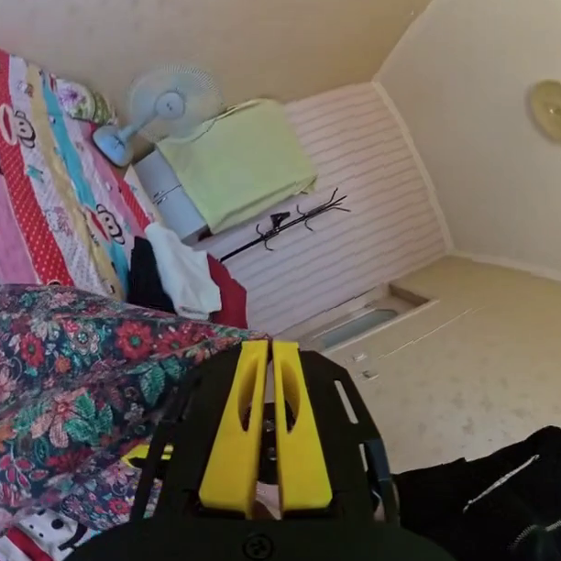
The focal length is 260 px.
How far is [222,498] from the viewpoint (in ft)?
0.16

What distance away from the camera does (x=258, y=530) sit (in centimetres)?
3.7

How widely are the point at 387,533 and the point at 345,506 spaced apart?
0.01m

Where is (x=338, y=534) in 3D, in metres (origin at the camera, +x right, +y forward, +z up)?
(0.014, 0.036, -0.053)

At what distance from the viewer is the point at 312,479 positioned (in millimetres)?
54

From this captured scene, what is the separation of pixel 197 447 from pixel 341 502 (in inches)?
1.70

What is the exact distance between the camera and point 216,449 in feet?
0.20

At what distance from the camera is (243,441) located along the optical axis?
0.06 meters

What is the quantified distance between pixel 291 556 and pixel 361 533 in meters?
0.02

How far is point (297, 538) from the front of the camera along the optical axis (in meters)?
0.04

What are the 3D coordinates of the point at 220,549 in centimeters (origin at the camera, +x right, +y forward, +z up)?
(-1.2, 3.2, -5.4)

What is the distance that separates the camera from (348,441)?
0.07m

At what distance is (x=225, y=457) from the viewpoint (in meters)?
0.06
